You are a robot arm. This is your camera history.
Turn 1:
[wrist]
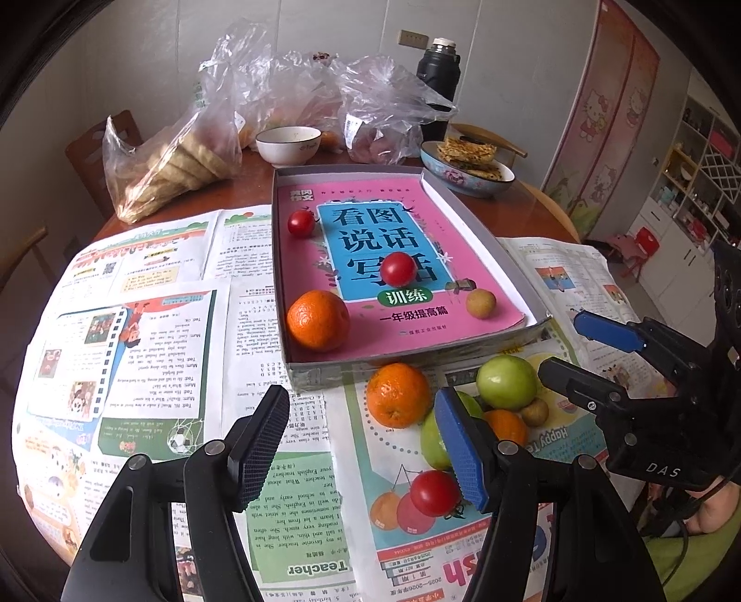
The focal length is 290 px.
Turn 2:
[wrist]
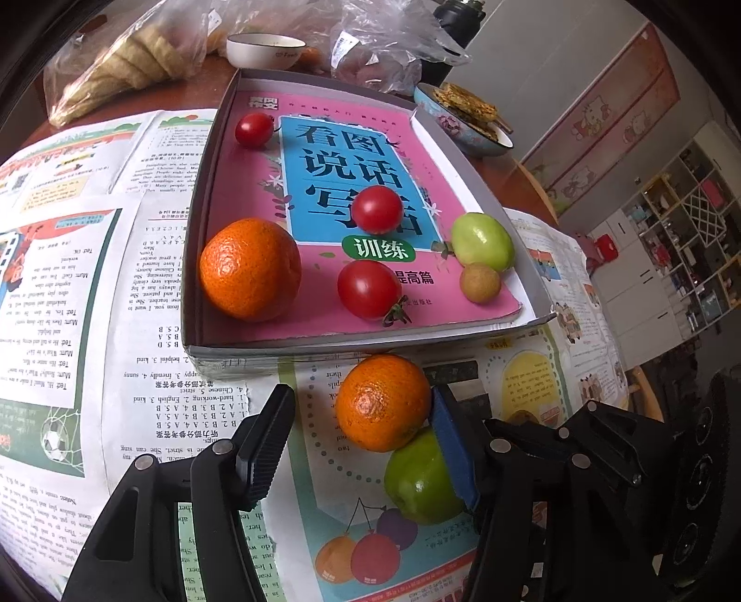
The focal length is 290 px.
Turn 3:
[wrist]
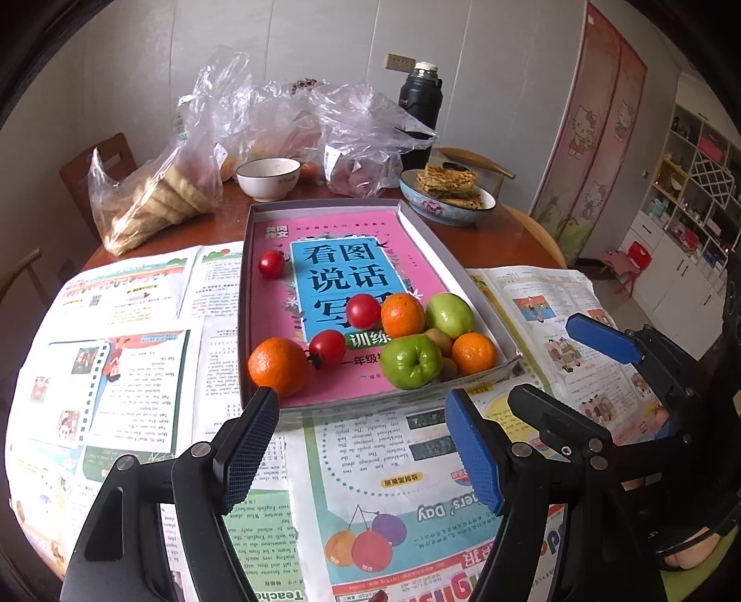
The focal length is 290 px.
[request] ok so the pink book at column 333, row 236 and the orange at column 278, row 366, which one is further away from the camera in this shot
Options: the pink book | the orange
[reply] the pink book
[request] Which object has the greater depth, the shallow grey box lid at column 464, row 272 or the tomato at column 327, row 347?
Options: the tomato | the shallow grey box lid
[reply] the shallow grey box lid
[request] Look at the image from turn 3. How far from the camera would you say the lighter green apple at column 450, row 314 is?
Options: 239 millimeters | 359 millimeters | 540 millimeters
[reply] 239 millimeters
